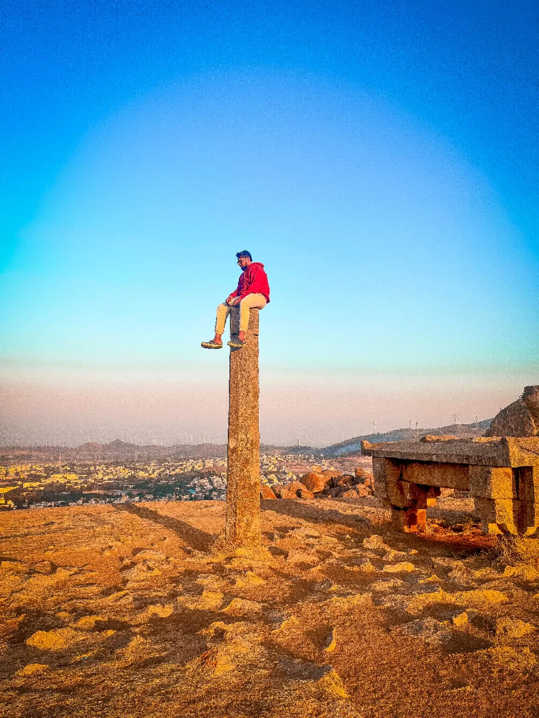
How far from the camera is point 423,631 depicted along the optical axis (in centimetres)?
357

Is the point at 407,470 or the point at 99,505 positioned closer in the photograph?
the point at 407,470

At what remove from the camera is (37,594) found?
4.57 meters

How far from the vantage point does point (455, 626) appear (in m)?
3.70

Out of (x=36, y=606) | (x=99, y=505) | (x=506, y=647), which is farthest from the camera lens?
(x=99, y=505)

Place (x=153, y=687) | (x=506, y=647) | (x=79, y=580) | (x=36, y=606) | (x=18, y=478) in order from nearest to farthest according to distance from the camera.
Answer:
1. (x=153, y=687)
2. (x=506, y=647)
3. (x=36, y=606)
4. (x=79, y=580)
5. (x=18, y=478)

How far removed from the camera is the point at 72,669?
3002 millimetres

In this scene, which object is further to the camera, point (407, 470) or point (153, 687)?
point (407, 470)

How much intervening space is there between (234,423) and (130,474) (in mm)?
20087

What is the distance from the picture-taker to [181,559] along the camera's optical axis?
232 inches

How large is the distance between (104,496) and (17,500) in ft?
9.07

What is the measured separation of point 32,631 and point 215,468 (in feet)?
75.0

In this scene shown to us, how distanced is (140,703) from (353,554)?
4.21m

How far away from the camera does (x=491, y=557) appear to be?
5668 millimetres

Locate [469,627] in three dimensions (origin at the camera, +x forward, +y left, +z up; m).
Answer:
(3.68, -1.72, -2.32)

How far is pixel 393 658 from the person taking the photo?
3.21 meters

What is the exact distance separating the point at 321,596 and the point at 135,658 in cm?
202

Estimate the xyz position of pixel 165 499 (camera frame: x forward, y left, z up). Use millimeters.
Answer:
(12961, 3142, -4263)

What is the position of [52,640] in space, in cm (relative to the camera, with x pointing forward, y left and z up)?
(343, 174, -226)

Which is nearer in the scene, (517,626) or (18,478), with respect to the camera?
(517,626)

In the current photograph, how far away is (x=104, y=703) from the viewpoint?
2586mm

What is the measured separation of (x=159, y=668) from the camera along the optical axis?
3004 millimetres

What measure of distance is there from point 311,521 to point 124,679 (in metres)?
6.23
